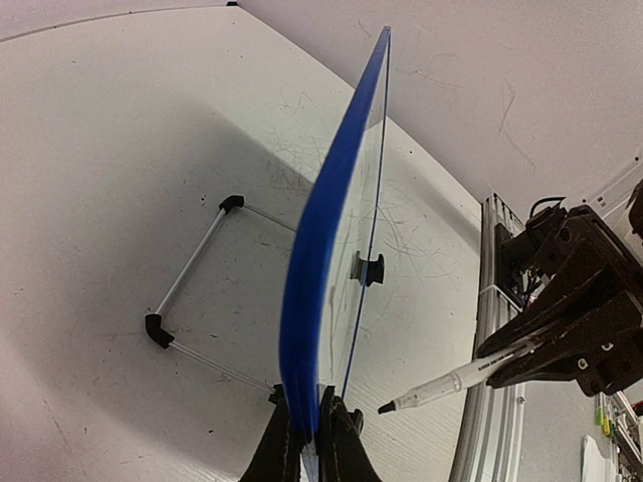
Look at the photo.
Is the surface at (475, 82) nearer to the camera than the surface at (384, 453), or the other way round? Tell me briefly. -> the surface at (384, 453)
Quick one: depth of the surface at (407, 173)? Tell me briefly. -> Depth: 55.6 cm.
How far does the camera sit from the surface at (175, 180)? Answer in a sentence. -> That's 29.7 cm.
how far is the surface at (407, 173) from the surface at (175, 180) in real life
Tell me briefly. -> Around 39.0 cm, point to point.
How far off is the surface at (311, 86) from whoever took this picture? Answer in a sentence. -> That's 56.6 cm.
